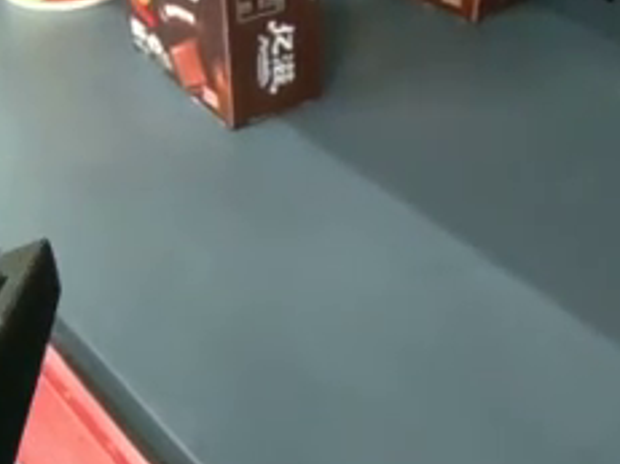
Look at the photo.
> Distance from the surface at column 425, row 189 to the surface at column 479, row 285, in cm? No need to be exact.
The vector from the surface at column 479, row 285 to the surface at column 425, row 189 has a length of 5 centimetres.
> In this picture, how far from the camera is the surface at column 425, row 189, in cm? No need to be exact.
Measured from the camera, the surface at column 425, row 189 is 33 centimetres away.
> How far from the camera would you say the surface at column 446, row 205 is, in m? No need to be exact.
Relative to the camera, the surface at column 446, row 205 sits at a depth of 0.33 metres.
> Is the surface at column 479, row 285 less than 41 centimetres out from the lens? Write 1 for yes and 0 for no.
1
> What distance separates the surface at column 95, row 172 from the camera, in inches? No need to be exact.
The camera sees the surface at column 95, row 172 at a depth of 14 inches.
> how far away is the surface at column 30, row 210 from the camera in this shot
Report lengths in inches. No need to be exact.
The camera sees the surface at column 30, row 210 at a depth of 13 inches.
